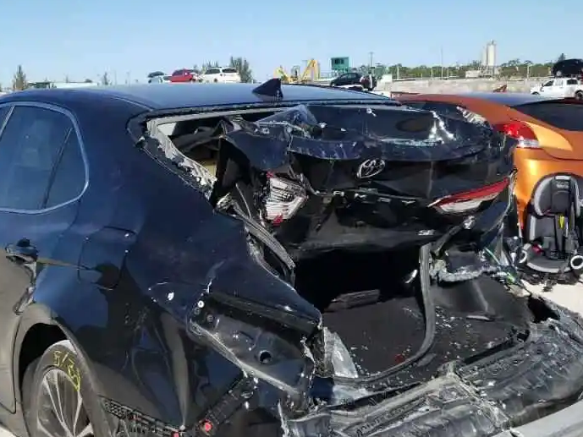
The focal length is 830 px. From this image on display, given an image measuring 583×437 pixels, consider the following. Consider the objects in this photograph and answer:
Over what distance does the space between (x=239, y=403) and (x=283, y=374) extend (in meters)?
0.15

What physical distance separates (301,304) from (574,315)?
1747mm

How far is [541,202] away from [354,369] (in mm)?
3980

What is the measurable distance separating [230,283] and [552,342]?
1512mm

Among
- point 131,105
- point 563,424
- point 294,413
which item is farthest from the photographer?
point 131,105

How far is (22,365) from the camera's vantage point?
332cm

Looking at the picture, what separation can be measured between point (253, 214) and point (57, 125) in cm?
119

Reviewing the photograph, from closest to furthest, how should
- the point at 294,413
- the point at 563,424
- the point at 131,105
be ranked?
the point at 294,413 < the point at 563,424 < the point at 131,105

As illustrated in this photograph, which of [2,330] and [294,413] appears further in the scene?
[2,330]

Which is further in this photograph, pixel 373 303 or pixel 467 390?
pixel 373 303

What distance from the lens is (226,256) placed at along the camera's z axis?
2.54 m

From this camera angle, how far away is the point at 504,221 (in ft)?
12.7

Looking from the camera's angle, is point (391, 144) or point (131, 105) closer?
point (391, 144)

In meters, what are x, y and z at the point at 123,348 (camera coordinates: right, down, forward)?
(-0.53, 0.41, 2.61)

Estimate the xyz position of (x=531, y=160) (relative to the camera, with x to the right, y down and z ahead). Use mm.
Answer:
(2190, -524, 7757)

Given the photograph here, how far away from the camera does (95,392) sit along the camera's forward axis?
2.76 m

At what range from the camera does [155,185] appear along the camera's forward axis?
2860 mm

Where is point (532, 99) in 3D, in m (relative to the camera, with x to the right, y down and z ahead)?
(2.40, -1.18, 8.51)

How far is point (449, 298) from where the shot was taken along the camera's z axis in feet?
12.4

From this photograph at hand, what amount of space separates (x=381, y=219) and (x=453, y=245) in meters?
0.86

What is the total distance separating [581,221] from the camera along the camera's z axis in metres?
6.54

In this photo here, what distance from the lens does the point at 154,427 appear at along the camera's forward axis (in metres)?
2.50

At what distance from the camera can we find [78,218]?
302 centimetres
